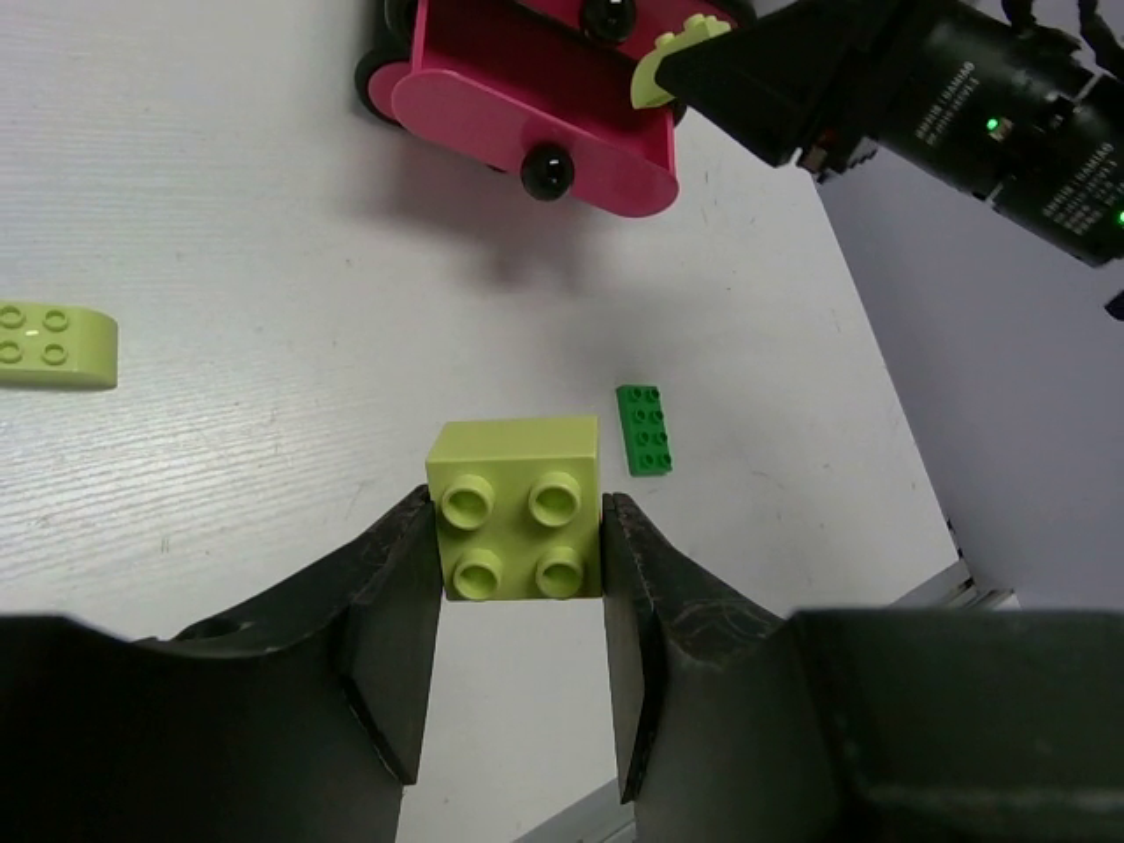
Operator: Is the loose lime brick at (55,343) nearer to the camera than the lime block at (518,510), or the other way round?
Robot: lime block
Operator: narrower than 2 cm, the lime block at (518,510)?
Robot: No
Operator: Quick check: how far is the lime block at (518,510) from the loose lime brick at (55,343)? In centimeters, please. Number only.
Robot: 27.9
